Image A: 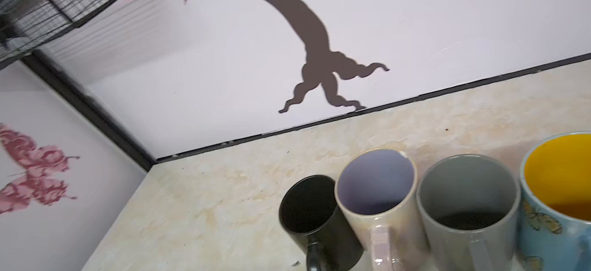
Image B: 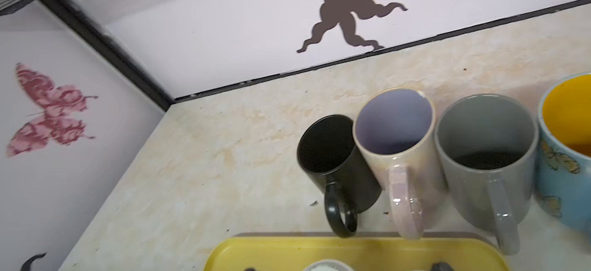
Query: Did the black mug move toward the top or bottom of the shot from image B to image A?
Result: bottom
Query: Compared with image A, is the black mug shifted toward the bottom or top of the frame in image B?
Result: top
